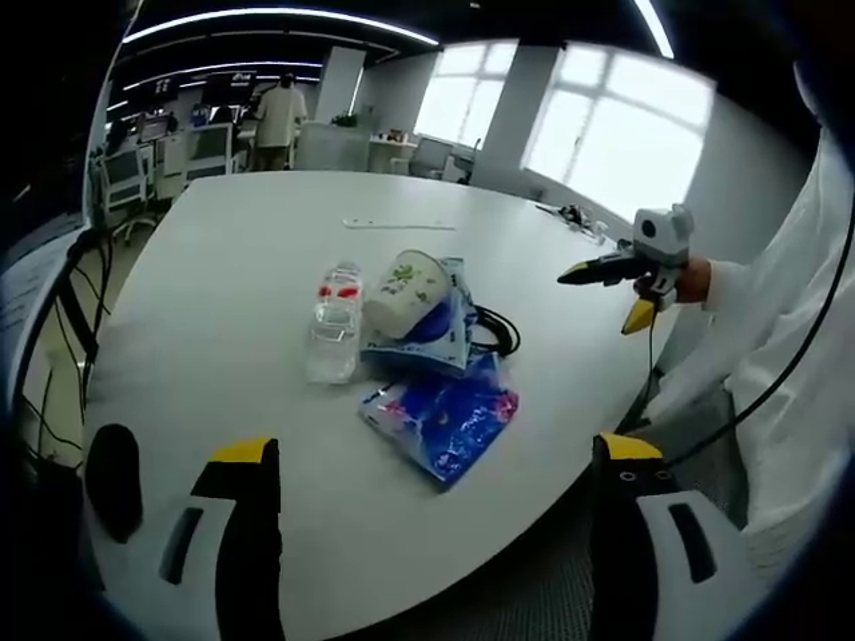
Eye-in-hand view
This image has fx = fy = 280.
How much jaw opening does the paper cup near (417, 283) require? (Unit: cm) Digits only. 5.6
